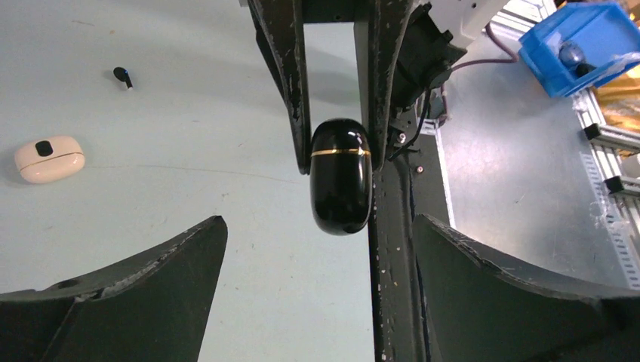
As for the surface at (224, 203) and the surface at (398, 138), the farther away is the surface at (398, 138).
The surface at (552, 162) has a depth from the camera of 23.6 inches.
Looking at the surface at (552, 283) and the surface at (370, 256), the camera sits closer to the surface at (552, 283).
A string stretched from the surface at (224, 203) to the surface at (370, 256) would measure 7.5 inches.
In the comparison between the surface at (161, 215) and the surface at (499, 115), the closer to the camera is the surface at (161, 215).
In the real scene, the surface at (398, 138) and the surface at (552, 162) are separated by 13.3 inches, point to point.
